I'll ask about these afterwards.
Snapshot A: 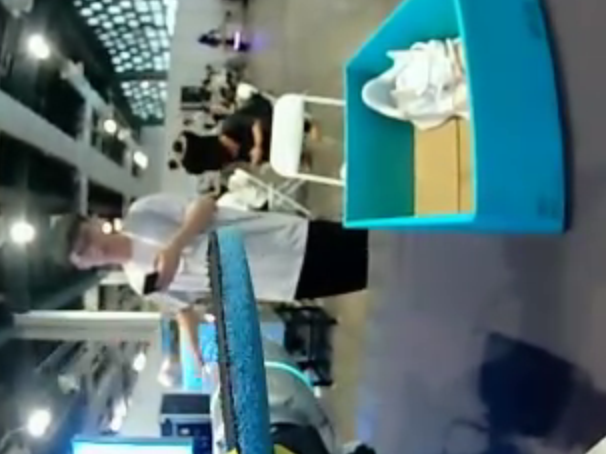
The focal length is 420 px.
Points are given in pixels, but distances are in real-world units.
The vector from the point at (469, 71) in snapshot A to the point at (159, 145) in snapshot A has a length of 7.58 m.
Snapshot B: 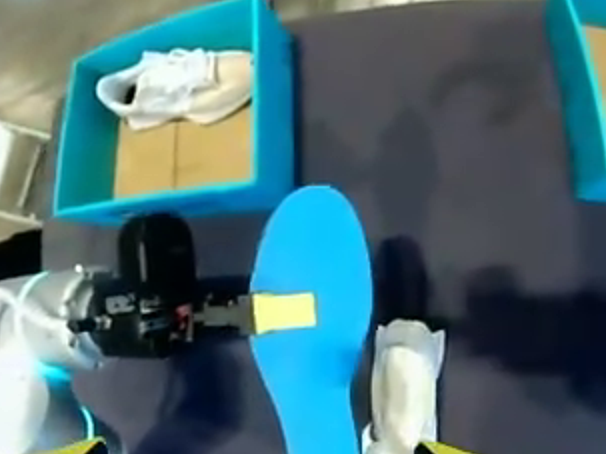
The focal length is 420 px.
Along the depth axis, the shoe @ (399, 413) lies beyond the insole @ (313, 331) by 0.16 m.
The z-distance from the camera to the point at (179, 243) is 0.33 m.
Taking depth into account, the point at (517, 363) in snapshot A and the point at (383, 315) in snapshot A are 0.42 m apart.
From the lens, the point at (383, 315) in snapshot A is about 0.87 m away.
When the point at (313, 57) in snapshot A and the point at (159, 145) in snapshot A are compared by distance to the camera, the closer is the point at (313, 57) in snapshot A.
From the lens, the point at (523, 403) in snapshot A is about 0.44 m away.
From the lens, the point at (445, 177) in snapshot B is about 0.56 m away.
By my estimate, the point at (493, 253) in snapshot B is 0.53 m from the camera.
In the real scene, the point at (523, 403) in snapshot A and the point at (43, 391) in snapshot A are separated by 6.93 m, point to point.
